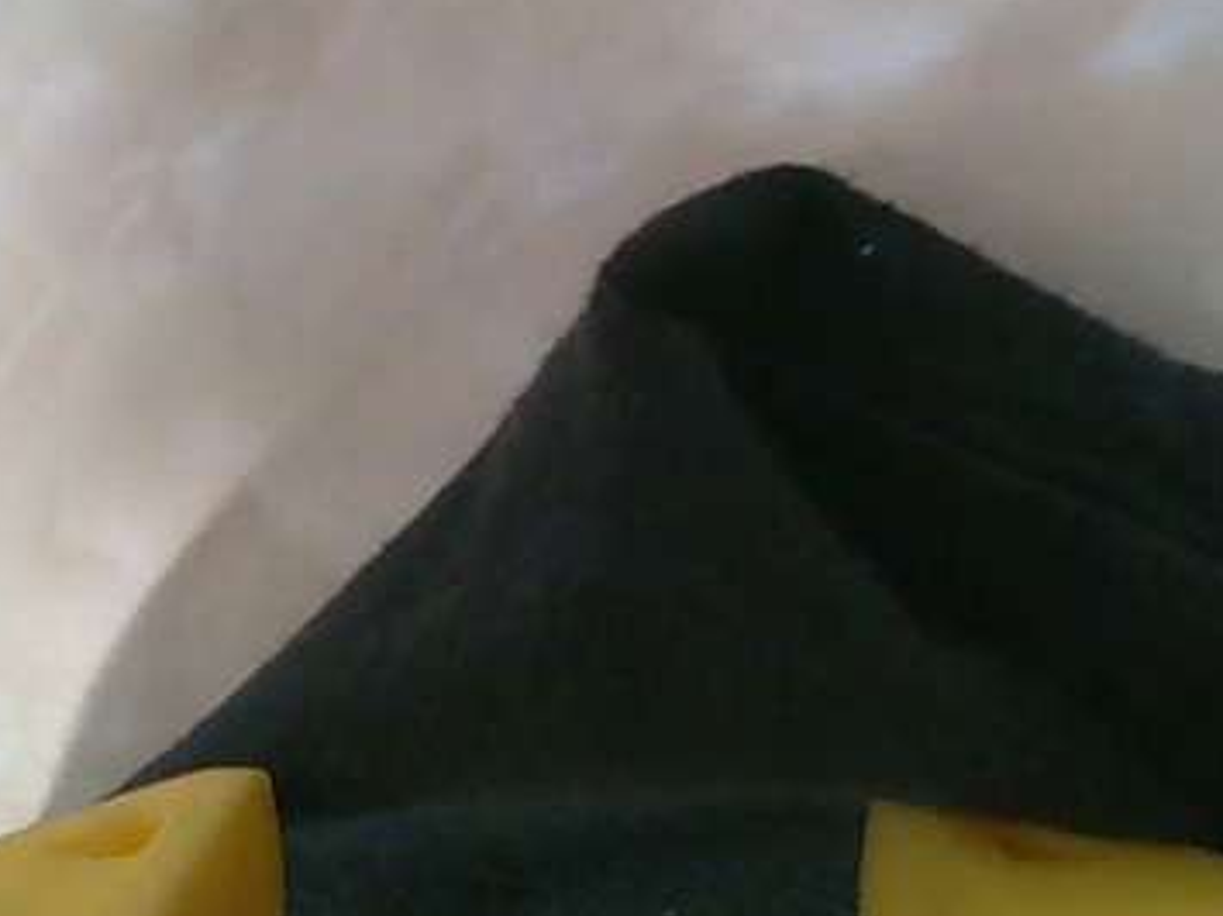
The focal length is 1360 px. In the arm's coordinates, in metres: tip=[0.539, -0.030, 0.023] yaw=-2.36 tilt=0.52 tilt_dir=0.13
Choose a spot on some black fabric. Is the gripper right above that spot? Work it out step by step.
Black fabric: pixel (842, 525)
Going straight down, the gripper lands at: (607, 815)
Error right in the image ≈ 0.015 m
Error up in the image ≈ 0.022 m
Image right, in the arm's axes = (cos(yaw), sin(yaw)) = (cos(-2.36), sin(-2.36)) = (-0.710, -0.704)
Image up, in the arm's axes = (-sin(yaw), cos(yaw)) = (0.704, -0.710)
Move = error right × image right + error up × image up = 0.015 × (-0.710, -0.704) + 0.022 × (0.704, -0.710) = (0.005, -0.026) m
New position = tip + move = (0.539, -0.030) + (0.005, -0.026) = (0.544, -0.056) m
Length of the move = √(0.005² + (-0.026)²) = 0.026 m
Lined up (within 0.02 m)? 0.026 ≥ 0.02, so no
